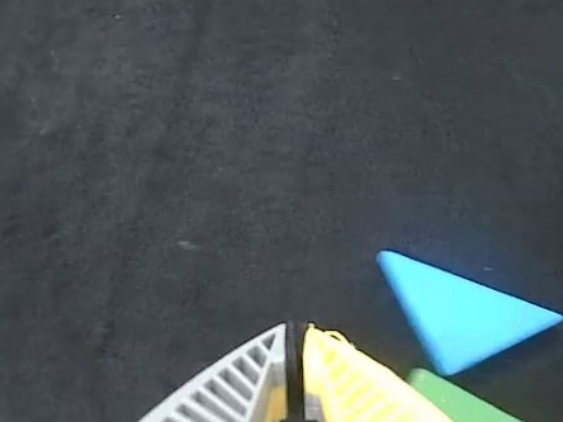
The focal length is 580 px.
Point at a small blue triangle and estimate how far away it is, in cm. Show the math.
Position in the image: (464, 322)
Endpoints: (439, 371), (472, 281)
Size in the image = √((472 − 439)² + (371 − 281)²) = 96 px
True size ≈ 2.4 cm
Distance from the camera = focal length × true size ÷ size in the image = 580 × 2.4 ÷ 96 = 14.5 cm
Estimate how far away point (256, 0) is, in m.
0.167
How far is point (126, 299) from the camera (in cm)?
14.4
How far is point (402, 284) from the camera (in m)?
0.141
